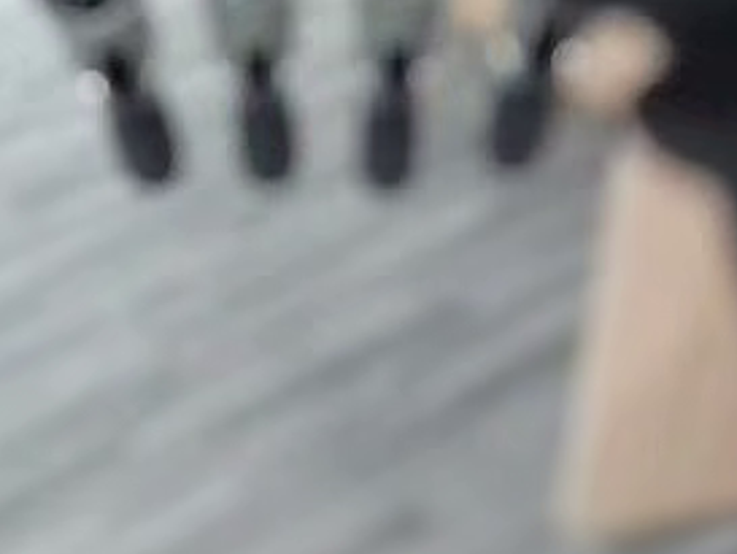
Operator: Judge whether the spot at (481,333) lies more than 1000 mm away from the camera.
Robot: no
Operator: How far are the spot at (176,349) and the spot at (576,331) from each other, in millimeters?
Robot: The real-world distance between the spot at (176,349) and the spot at (576,331) is approximately 308 mm.
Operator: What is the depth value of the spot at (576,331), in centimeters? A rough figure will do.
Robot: The spot at (576,331) appears at a camera distance of 63 cm.
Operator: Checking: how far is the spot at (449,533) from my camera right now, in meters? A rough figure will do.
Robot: The range from the camera to the spot at (449,533) is 0.52 m.
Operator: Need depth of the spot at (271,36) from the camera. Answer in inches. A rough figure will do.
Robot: From where the picture was taken, the spot at (271,36) is about 5 in away.
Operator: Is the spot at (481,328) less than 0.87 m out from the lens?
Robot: yes
